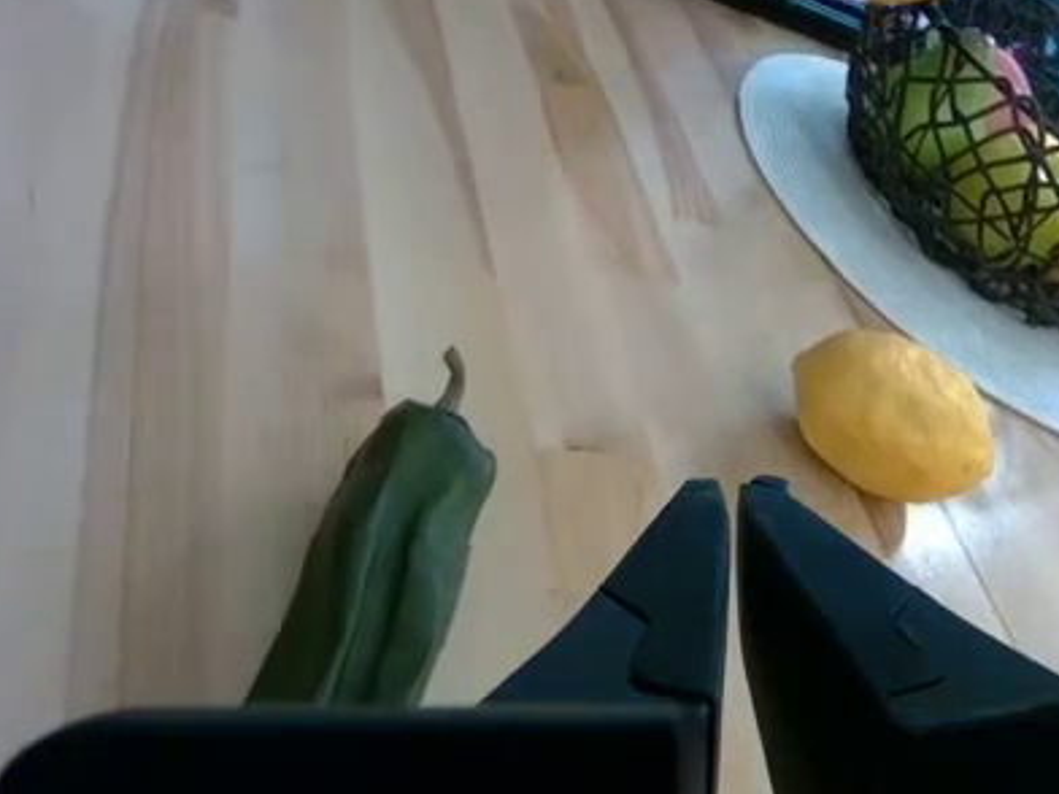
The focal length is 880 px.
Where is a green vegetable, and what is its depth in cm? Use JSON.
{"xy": [360, 638], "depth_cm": 17.7}
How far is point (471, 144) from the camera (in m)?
0.36
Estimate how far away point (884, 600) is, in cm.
7.3
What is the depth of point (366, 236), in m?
0.30
